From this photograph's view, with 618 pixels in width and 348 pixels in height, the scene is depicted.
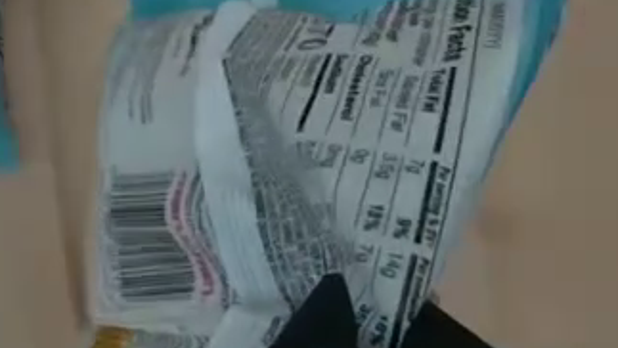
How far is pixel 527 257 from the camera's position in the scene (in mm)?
301

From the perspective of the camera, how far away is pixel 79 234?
24.7cm

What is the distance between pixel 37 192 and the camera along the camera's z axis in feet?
0.805

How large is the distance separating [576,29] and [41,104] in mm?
261

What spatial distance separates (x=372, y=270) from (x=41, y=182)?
7.40 inches

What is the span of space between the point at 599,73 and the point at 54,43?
26.5 centimetres

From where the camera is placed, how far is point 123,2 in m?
0.262

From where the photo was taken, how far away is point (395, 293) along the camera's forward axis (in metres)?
0.095

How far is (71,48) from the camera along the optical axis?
25.5 cm

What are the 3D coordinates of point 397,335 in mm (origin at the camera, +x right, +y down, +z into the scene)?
(12, 22, 84)

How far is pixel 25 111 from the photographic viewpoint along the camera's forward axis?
247 millimetres

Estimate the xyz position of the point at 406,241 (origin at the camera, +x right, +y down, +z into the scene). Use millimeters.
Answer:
(15, 11, 98)

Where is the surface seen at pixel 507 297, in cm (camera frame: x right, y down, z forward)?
(9.6, 6.0, 29.6)

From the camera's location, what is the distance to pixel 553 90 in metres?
0.315

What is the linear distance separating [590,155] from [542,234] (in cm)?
5.0

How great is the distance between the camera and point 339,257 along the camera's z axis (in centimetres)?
10.3

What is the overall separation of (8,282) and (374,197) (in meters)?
0.189
